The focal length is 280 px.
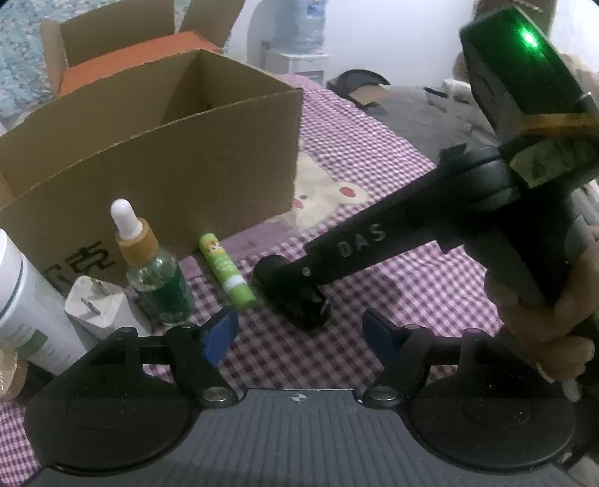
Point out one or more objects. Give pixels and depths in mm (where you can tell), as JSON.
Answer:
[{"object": "pink checked cloth", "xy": [374, 284], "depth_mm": 201}, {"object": "dropper bottle", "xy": [153, 273], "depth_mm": 131}, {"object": "green stick", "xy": [226, 271], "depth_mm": 183}, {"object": "open cardboard box", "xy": [157, 157], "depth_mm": 133}, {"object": "white plug adapter", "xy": [97, 306], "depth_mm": 123}, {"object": "white tube", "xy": [22, 311]}]

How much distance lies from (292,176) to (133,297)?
149 mm

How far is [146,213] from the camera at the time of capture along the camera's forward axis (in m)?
0.152

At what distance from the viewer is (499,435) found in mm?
38

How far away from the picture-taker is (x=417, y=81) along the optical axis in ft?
6.439

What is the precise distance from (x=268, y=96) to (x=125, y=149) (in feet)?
0.283

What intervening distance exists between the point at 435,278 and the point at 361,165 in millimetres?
153

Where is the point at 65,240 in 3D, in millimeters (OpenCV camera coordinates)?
(-137, -4, 122)

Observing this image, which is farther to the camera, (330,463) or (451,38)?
(451,38)

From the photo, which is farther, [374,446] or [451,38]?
[451,38]

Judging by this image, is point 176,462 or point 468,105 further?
point 468,105

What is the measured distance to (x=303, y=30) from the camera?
1.031 m

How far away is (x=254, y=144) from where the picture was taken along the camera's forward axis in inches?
6.67

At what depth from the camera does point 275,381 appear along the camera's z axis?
152mm

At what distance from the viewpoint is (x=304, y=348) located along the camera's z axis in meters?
0.168

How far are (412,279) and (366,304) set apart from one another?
0.151 ft

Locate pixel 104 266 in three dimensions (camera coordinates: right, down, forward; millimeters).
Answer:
(-130, 13, 154)

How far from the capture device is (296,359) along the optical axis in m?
0.163
